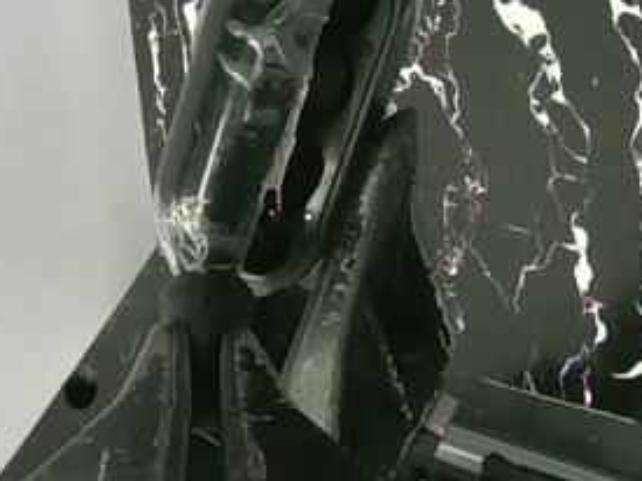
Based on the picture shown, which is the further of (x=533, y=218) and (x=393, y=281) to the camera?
(x=533, y=218)

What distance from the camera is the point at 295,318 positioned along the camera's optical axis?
0.183 metres

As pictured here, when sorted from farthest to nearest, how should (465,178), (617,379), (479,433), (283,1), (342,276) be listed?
1. (479,433)
2. (465,178)
3. (617,379)
4. (342,276)
5. (283,1)

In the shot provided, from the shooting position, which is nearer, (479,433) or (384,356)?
(384,356)

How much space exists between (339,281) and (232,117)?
0.044 meters

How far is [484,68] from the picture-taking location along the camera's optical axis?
42.9 centimetres

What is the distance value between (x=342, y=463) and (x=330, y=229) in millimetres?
83

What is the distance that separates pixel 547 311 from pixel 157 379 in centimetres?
34.0

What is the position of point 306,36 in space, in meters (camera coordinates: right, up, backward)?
(-0.002, 0.033, -0.150)

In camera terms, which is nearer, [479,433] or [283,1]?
[283,1]

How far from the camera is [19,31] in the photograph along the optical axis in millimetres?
622

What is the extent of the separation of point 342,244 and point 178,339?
0.046 metres

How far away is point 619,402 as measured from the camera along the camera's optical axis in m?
0.417

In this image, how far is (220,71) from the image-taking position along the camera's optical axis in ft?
0.486

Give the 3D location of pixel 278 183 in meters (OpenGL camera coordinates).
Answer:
(-0.008, 0.010, -0.160)

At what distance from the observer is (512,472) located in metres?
0.471

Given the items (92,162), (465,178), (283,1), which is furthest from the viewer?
(92,162)

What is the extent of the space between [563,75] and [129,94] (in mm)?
378

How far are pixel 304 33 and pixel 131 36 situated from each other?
1.682ft

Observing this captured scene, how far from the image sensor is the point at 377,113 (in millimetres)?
168

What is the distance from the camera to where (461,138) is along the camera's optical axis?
44.8cm

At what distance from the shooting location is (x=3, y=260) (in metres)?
0.640

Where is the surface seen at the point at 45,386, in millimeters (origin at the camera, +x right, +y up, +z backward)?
(-209, -111, -678)
